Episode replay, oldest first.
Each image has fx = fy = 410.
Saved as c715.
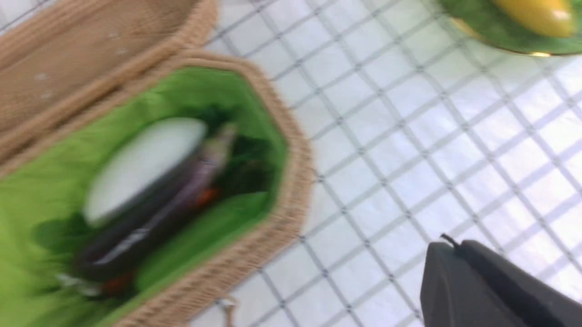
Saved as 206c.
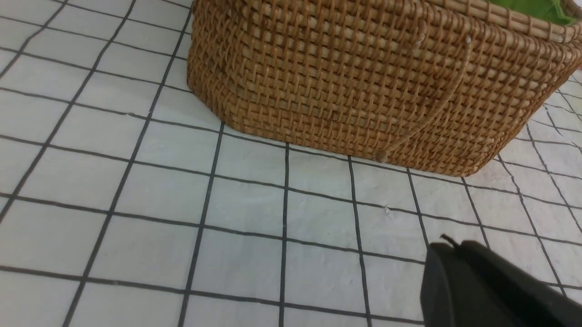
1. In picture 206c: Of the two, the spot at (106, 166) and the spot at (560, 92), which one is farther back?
spot at (560, 92)
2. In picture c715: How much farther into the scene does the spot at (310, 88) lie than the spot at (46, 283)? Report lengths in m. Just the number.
0.08
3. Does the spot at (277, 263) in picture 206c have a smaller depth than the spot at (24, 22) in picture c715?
yes
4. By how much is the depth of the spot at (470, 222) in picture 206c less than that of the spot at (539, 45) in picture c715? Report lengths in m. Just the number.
0.10
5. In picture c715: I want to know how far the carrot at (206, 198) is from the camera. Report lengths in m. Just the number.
0.34
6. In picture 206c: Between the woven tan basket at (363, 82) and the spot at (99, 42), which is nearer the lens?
woven tan basket at (363, 82)
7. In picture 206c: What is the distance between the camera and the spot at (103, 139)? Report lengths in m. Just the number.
0.26
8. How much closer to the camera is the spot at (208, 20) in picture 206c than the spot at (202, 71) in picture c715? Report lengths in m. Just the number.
0.05
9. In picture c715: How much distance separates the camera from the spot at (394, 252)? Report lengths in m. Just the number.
0.39
